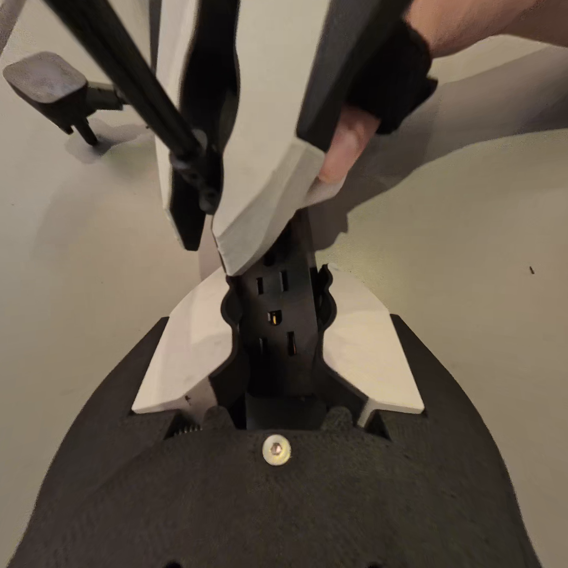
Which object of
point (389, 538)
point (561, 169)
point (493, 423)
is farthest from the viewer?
point (561, 169)

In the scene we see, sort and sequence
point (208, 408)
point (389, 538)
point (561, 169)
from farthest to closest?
point (561, 169)
point (208, 408)
point (389, 538)

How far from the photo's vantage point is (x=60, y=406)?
143 millimetres

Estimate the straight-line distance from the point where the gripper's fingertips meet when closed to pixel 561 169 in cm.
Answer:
18.2

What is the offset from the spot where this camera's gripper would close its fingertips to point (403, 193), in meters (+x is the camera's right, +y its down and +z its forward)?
(0.077, -0.049, 0.009)

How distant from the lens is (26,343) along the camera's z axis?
0.503 feet

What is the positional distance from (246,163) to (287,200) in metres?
0.01

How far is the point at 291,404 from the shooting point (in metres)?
0.13

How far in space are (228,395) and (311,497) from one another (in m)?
0.04

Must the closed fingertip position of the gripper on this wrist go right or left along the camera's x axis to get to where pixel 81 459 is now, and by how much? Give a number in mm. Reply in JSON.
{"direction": "left", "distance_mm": 44}

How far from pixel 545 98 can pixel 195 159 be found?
23.3 centimetres

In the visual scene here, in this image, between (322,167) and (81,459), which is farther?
(322,167)

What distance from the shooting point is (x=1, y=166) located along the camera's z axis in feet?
0.60

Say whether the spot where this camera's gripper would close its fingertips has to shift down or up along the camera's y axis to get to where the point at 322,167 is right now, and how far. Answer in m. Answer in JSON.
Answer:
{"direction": "up", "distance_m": 0.029}

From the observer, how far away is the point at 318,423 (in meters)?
0.13

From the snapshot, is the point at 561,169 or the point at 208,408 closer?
the point at 208,408

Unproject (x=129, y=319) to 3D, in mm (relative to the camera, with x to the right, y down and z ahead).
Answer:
(-98, 23, 151)

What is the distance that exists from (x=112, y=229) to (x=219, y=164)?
0.427ft

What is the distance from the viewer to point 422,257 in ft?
0.47

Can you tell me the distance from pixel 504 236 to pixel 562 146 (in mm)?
73

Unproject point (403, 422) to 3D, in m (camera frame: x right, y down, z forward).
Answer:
(0.029, 0.034, 0.058)

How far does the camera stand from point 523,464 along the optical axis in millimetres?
118

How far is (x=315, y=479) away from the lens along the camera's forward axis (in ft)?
0.15

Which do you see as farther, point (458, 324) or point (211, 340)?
point (458, 324)

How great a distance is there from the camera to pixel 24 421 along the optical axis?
143 mm

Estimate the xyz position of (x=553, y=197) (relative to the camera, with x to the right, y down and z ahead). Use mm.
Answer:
(163, -52, 144)

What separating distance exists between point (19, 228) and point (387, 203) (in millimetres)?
257
